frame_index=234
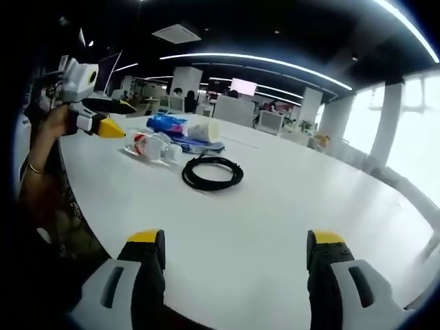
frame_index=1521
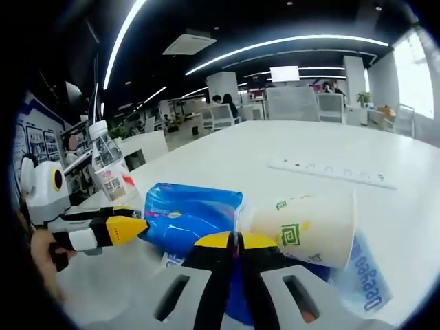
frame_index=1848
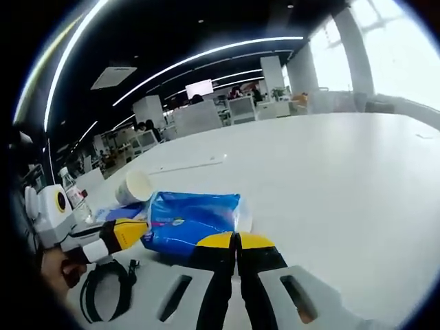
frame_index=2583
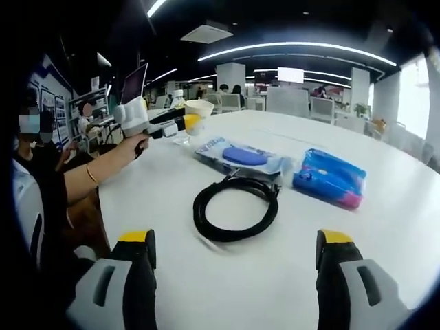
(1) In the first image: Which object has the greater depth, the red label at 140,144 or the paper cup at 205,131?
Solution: paper cup
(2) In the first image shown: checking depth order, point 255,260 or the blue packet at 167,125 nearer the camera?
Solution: point 255,260
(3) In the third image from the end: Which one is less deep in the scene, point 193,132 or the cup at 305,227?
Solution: cup at 305,227
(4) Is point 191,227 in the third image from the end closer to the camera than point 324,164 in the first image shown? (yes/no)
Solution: Yes.
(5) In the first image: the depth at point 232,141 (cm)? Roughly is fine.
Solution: 60
